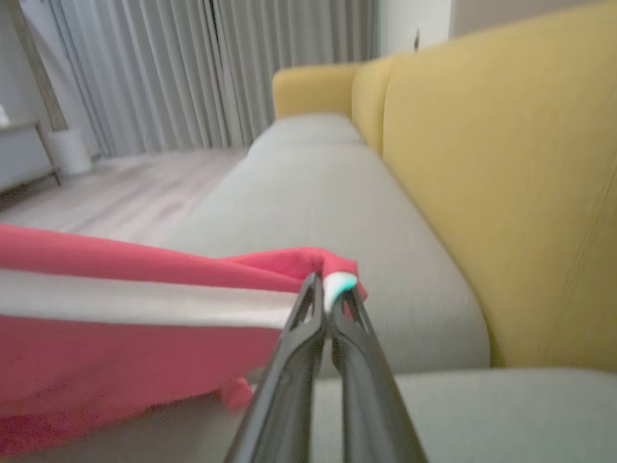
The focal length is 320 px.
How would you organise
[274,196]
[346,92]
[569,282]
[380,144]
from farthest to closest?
[346,92], [380,144], [274,196], [569,282]

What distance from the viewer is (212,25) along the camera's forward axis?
2.985m

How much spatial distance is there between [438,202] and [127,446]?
24.62 inches

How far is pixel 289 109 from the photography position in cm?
244.9

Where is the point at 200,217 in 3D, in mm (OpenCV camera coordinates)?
(-233, -30, 708)

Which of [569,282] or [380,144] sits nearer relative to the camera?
[569,282]

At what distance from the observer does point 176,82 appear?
125.01 inches

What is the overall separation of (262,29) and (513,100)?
312.9 centimetres

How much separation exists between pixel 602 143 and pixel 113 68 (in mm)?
3832

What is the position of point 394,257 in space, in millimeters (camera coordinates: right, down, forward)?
(138, 42, 503)

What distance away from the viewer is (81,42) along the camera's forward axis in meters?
3.049

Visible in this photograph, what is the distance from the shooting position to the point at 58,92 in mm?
2973

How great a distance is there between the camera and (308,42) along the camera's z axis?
9.830 feet

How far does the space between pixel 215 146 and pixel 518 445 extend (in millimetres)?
3536

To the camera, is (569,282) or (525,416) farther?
(569,282)

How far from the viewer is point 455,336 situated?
0.402 m

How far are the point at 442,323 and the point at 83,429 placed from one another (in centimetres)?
39.7

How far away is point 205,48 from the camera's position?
3060 mm

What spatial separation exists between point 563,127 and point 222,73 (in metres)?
3.317

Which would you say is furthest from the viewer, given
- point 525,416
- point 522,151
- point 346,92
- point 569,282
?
point 346,92

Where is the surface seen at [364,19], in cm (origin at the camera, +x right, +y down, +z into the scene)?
(49.6, -187.4, 290.9)

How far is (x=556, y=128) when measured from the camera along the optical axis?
1.054ft

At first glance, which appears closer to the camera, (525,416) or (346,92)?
(525,416)
